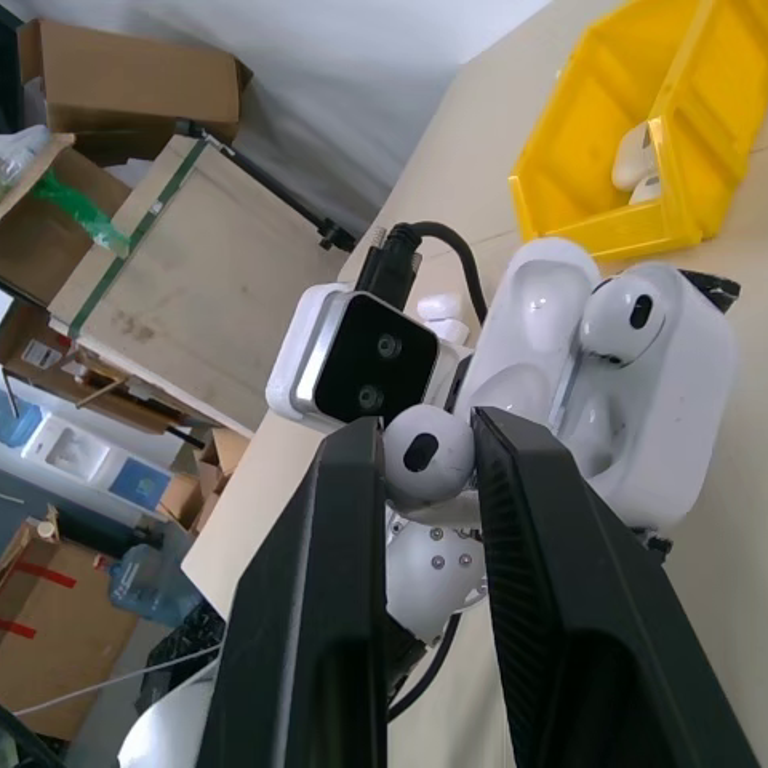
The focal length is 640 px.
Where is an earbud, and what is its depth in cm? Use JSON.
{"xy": [623, 316], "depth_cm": 12.2}
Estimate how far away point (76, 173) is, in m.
1.017
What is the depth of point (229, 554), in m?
0.662
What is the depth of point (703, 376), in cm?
12.5
